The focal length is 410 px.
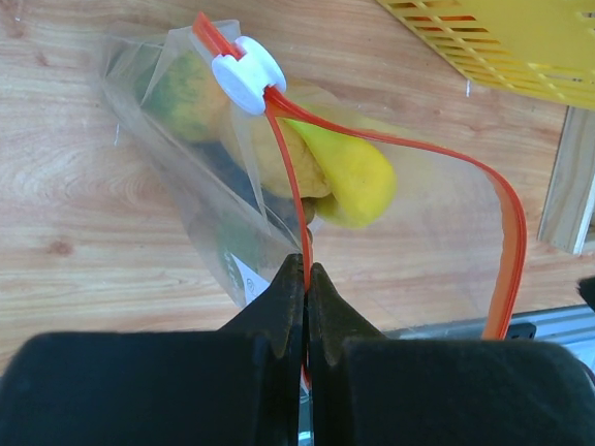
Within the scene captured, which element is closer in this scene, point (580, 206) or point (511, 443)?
point (511, 443)

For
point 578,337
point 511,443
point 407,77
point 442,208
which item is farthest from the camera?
point 578,337

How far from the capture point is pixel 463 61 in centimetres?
36.4

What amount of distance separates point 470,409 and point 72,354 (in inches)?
1.28

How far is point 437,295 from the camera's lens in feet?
1.660

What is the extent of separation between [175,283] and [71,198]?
11.2 centimetres

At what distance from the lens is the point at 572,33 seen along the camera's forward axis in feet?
0.739

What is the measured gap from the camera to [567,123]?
489 mm

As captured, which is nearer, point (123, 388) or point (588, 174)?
point (123, 388)

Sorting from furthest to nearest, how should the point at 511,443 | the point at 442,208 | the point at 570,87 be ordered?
the point at 442,208, the point at 570,87, the point at 511,443

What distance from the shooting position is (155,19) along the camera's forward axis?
29.9 centimetres

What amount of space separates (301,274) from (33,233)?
10.97 inches

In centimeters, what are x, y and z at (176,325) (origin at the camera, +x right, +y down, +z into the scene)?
(-11.5, 9.8, 38.5)

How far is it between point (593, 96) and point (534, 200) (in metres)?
0.260

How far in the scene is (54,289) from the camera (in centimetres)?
33.4

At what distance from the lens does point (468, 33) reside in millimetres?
303

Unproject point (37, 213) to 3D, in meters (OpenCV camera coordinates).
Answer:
(-0.200, -0.008, 0.312)

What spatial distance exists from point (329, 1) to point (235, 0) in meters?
0.082

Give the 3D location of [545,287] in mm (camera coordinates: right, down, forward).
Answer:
(372, 97, 591)

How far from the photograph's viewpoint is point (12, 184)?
11.80 inches

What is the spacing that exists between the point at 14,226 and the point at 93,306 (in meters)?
0.090

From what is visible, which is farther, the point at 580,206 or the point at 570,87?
the point at 580,206

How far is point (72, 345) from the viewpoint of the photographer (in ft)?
0.113
